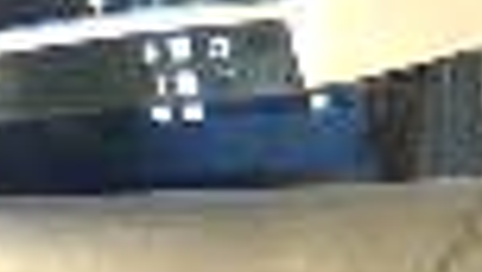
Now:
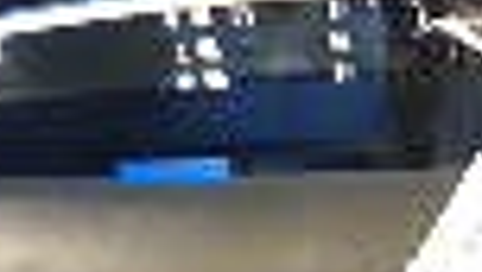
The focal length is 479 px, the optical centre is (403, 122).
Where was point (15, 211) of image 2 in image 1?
[5, 225]
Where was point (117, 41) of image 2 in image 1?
[106, 62]
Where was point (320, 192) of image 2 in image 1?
[311, 205]
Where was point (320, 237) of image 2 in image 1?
[312, 247]
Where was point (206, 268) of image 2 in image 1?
out of view
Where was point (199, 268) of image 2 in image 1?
out of view
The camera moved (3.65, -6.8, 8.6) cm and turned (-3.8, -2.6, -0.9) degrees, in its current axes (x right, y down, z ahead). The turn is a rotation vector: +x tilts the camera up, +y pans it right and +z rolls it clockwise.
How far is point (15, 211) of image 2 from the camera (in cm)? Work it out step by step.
Same point in image 1: (5, 225)
Lens distortion: too large to triangulate
Estimated depth: about 171.3 cm
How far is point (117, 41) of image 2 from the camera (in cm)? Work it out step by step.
Same point in image 1: (106, 62)
Lens distortion: too large to triangulate
Estimated depth: about 273.3 cm
